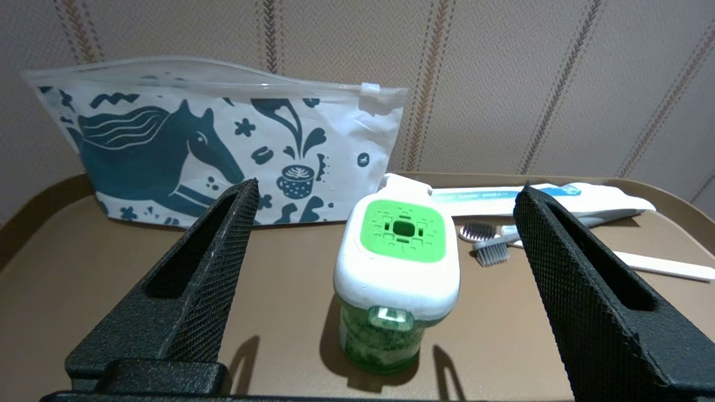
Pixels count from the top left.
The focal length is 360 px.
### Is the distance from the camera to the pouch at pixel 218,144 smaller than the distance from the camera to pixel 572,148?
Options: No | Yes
Yes

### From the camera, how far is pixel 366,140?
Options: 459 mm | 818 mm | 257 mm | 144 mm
257 mm

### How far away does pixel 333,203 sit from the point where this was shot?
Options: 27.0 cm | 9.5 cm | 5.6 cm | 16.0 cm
27.0 cm

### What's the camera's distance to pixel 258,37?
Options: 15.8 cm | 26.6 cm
26.6 cm

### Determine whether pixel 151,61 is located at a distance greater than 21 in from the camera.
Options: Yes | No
No

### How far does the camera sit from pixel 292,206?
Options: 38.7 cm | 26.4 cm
26.4 cm

